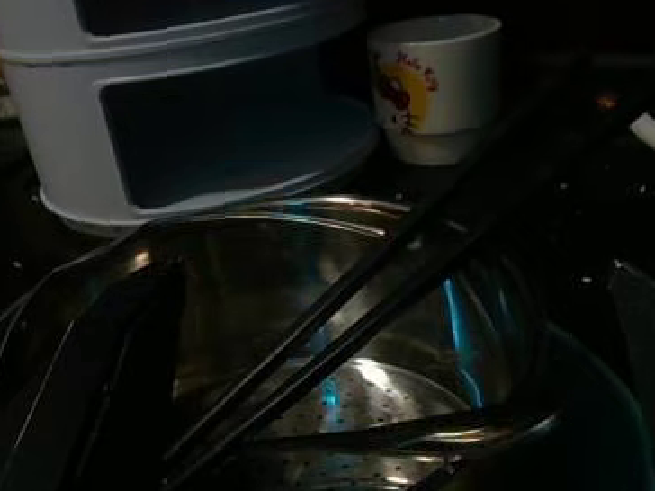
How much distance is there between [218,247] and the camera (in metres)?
0.244

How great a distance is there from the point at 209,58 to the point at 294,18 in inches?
2.02

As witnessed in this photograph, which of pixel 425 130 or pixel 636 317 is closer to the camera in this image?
pixel 636 317

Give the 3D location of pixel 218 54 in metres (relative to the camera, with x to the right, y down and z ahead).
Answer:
(-0.058, -0.102, 0.381)

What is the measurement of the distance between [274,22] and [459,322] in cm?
23.2

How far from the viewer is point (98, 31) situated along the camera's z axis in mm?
376

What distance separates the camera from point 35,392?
78 mm

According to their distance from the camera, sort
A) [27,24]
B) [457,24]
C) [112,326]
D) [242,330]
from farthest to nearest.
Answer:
1. [457,24]
2. [27,24]
3. [242,330]
4. [112,326]

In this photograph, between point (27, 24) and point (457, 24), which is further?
point (457, 24)

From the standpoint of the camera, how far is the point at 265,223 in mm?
245

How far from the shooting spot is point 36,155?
1.413ft

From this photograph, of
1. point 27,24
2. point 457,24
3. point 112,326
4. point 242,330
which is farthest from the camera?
point 457,24

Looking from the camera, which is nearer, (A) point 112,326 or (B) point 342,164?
(A) point 112,326

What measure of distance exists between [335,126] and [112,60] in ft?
0.542

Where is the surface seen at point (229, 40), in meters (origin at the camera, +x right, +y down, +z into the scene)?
(-0.053, -0.110, 0.380)

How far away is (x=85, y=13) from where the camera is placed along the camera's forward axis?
37.1 cm

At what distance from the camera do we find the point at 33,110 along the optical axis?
1.329 ft

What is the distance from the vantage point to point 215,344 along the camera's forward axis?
243mm

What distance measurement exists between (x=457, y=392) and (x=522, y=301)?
2.03 inches

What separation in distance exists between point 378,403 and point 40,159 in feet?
0.942

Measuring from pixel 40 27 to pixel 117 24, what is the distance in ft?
0.131

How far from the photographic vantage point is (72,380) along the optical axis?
7.9 centimetres

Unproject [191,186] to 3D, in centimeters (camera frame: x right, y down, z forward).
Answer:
(-8.0, -3.6, 42.9)
